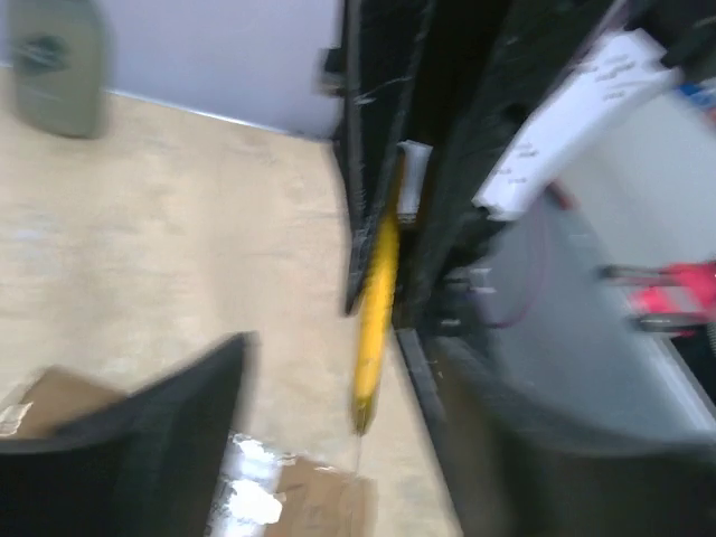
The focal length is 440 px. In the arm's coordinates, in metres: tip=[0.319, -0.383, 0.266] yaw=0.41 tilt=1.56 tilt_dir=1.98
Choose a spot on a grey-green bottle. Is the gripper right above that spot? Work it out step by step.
Grey-green bottle: at (58, 36)
Spot straight below the gripper: (341, 344)
Offset right in the picture ~ -0.219 m
Offset up in the picture ~ 0.317 m
Picture right, in the arm's axes = (cos(yaw), sin(yaw)) = (cos(0.41), sin(0.41)) = (0.917, 0.399)
Picture up, in the arm's axes = (-sin(yaw), cos(yaw)) = (-0.399, 0.917)
Move = offset right * picture right + offset up * picture up = -0.219 * (0.917, 0.399) + 0.317 * (-0.399, 0.917) = (-0.327, 0.203) m
Target = tip + move = (0.319, -0.383) + (-0.327, 0.203) = (-0.008, -0.180) m
Length of the move = sqrt((-0.327)**2 + 0.203**2) = 0.385 m
Lined up (within 0.02 m)? 0.385 >= 0.02, so no
